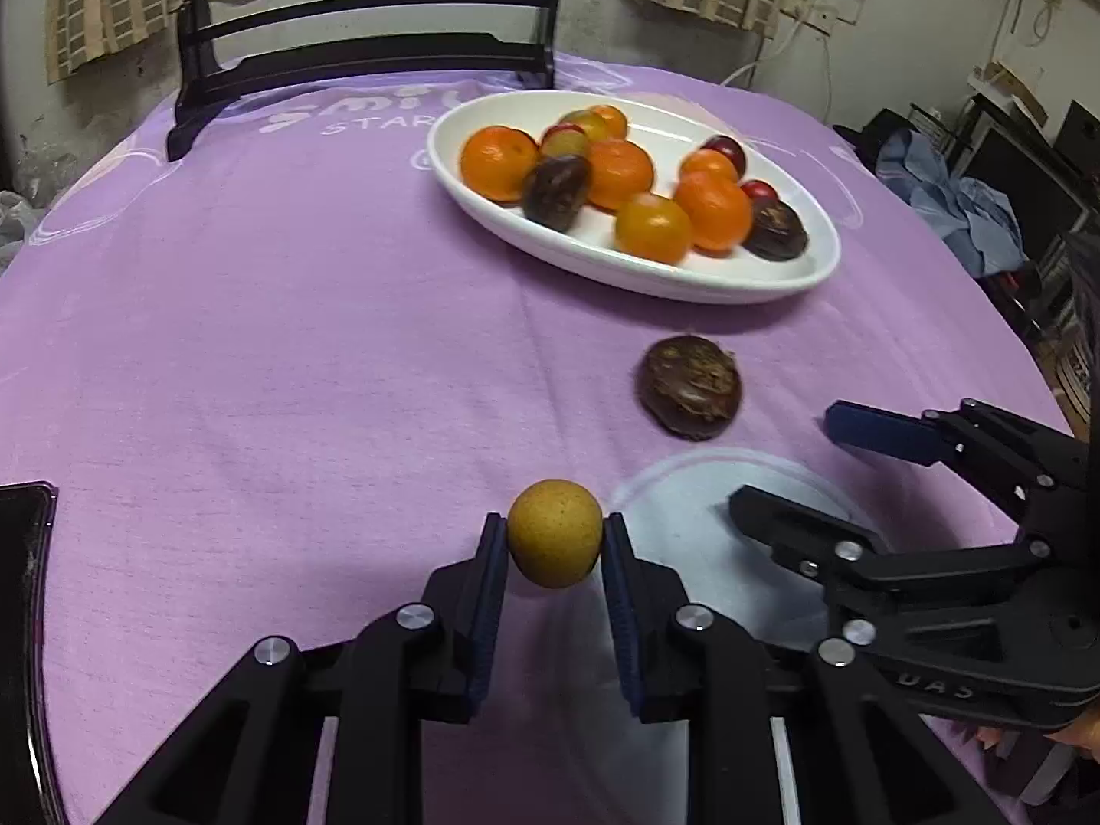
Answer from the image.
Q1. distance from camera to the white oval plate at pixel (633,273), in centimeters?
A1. Close to 17.7 cm.

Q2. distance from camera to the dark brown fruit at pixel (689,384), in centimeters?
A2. Close to 16.1 cm.

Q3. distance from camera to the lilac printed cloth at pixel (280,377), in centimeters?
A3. Close to 15.8 cm.

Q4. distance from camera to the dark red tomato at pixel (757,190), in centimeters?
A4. Close to 26.0 cm.

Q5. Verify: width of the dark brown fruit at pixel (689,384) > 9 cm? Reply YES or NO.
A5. NO

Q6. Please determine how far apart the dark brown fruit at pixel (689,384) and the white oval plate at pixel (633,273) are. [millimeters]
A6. Around 50 mm.

